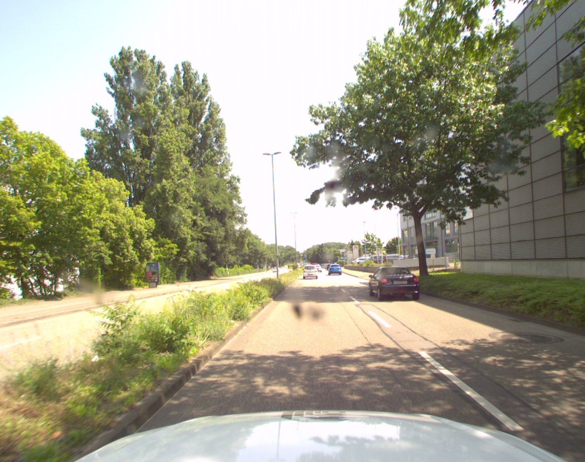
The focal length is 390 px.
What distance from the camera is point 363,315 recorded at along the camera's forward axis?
1124 centimetres

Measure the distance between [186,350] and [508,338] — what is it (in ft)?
19.7

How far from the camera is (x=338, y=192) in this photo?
21.5 meters

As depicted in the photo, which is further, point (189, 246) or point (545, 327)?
point (189, 246)

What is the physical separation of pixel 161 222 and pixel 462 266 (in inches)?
1317

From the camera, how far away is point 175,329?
6421mm

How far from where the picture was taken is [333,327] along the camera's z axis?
926cm

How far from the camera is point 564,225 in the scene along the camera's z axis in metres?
19.8

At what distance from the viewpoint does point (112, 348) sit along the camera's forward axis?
21.1 ft

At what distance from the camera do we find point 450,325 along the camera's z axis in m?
8.94

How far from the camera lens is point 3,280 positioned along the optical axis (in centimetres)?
2129

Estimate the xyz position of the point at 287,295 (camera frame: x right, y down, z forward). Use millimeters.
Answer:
(-246, 3276, 20067)

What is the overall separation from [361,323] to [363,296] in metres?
8.27

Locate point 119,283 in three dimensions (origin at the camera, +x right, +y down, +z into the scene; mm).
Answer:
(-14794, 4508, 34271)

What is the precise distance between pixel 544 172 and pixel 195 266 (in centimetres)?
4241

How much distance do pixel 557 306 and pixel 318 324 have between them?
5.58m

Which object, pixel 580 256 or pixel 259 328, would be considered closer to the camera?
pixel 259 328

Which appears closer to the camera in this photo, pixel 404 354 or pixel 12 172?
pixel 404 354

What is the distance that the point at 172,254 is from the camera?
148 ft

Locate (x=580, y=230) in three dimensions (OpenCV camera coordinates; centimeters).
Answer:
(1398, 0, 1861)

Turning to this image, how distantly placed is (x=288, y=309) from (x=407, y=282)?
4.84 metres

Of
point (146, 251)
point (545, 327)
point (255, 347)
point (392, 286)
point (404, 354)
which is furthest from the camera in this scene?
point (146, 251)

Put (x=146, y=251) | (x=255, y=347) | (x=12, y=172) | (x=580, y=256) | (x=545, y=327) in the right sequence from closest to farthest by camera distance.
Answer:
(x=255, y=347) → (x=545, y=327) → (x=580, y=256) → (x=12, y=172) → (x=146, y=251)
